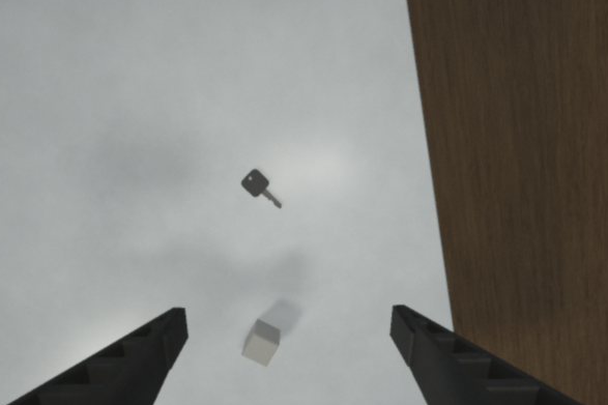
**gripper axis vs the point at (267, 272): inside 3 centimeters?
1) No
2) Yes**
1

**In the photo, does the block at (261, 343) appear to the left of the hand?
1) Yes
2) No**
1

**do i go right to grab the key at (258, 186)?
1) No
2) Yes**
1

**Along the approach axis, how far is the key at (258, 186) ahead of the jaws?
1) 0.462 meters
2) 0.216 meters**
2

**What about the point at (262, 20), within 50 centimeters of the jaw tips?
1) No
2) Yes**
2

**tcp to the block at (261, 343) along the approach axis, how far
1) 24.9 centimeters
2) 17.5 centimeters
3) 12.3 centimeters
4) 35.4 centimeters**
2

